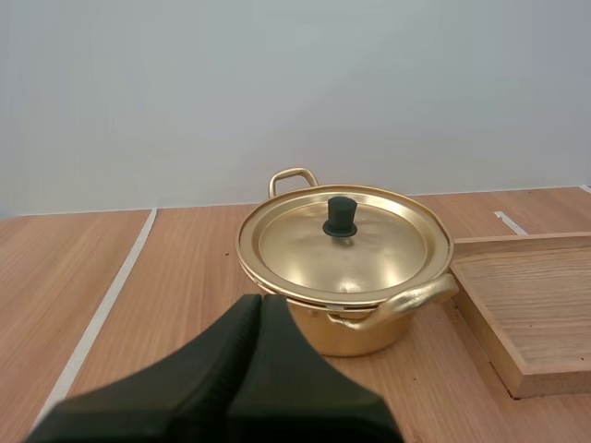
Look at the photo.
**in camera coordinates (x right, y up, z backward), what is the position of the black knob? use cm.**
[3.0, 0.3, -27.4]

